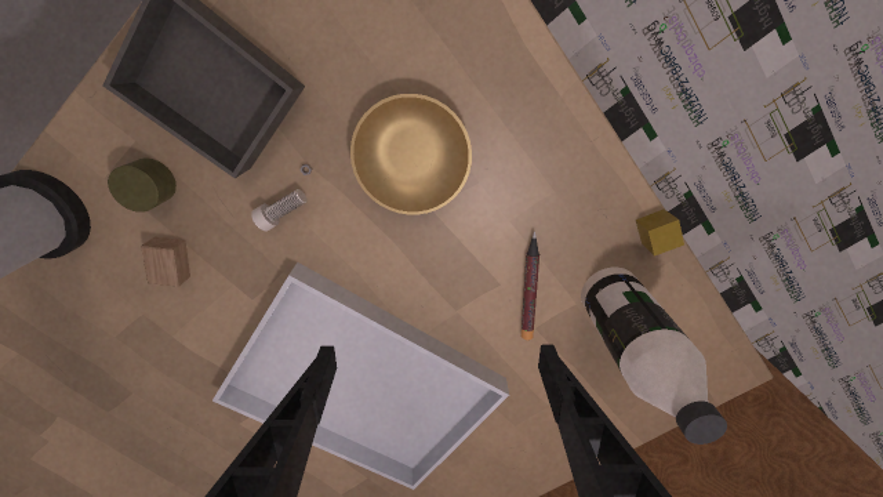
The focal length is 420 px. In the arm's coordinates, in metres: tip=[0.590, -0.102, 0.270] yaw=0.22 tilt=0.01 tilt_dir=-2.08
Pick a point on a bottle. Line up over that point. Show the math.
Bottle: at (653, 352)
Spot straight below the gripper: (438, 167)
Error right in the image ≈ 0.176 m
Error up in the image ≈ -0.121 m
Image right, in the arm's axes = (cos(yaw), sin(yaw)) = (cos(0.22), sin(0.22)) = (0.976, 0.218)
Image up, in the arm's axes = (-sin(yaw), cos(yaw)) = (-0.218, 0.976)
Move = error right × image right + error up × image up = 0.176 × (0.976, 0.218) + (-0.121) × (-0.218, 0.976) = (0.198, -0.080) m
Target = tip + move = (0.590, -0.102) + (0.198, -0.080) = (0.788, -0.182) m
Length of the move = √(0.198² + (-0.080)²) = 0.214 m
Lined up before moving (within 0.02 m)? 0.214 ≥ 0.02, so no
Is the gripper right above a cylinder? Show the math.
Cylinder: at (141, 184)
Spot straight below the gripper: (438, 167)
Error right in the image ≈ -0.276 m
Error up in the image ≈ -0.009 m
Image right, in the arm's axes = (cos(yaw), sin(yaw)) = (cos(0.22), sin(0.22)) = (0.976, 0.218)
Image up, in the arm's axes = (-sin(yaw), cos(yaw)) = (-0.218, 0.976)
Move = error right × image right + error up × image up = -0.276 × (0.976, 0.218) + (-0.009) × (-0.218, 0.976) = (-0.267, -0.069) m
Target = tip + move = (0.590, -0.102) + (-0.267, -0.069) = (0.323, -0.171) m
Length of the move = √((-0.267)² + (-0.069)²) = 0.276 m
Lined up (within 0.02 m)? 0.276 ≥ 0.02, so no
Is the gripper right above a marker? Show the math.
Marker: at (530, 289)
Spot straight below the gripper: (438, 167)
Error right in the image ≈ 0.100 m
Error up in the image ≈ -0.133 m
Image right, in the arm's axes = (cos(yaw), sin(yaw)) = (cos(0.22), sin(0.22)) = (0.976, 0.218)
Image up, in the arm's axes = (-sin(yaw), cos(yaw)) = (-0.218, 0.976)
Move = error right × image right + error up × image up = 0.100 × (0.976, 0.218) + (-0.133) × (-0.218, 0.976) = (0.127, -0.108) m
Target = tip + move = (0.590, -0.102) + (0.127, -0.108) = (0.717, -0.210) m
Length of the move = √(0.127² + (-0.108)²) = 0.167 m
Lined up (within 0.02 m)? 0.167 ≥ 0.02, so no
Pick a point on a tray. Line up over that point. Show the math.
Tray: at (202, 82)
Spot straight below the gripper: (438, 167)
Error right in the image ≈ -0.213 m
Error up in the image ≈ 0.076 m
Image right, in the arm's axes = (cos(yaw), sin(yaw)) = (cos(0.22), sin(0.22)) = (0.976, 0.218)
Image up, in the arm's axes = (-sin(yaw), cos(yaw)) = (-0.218, 0.976)
Move = error right × image right + error up × image up = -0.213 × (0.976, 0.218) + 0.076 × (-0.218, 0.976) = (-0.224, 0.028) m
Target = tip + move = (0.590, -0.102) + (-0.224, 0.028) = (0.366, -0.074) m
Length of the move = √((-0.224)² + 0.028²) = 0.226 m
Lined up before moving (within 0.02 m)? 0.226 ≥ 0.02, so no
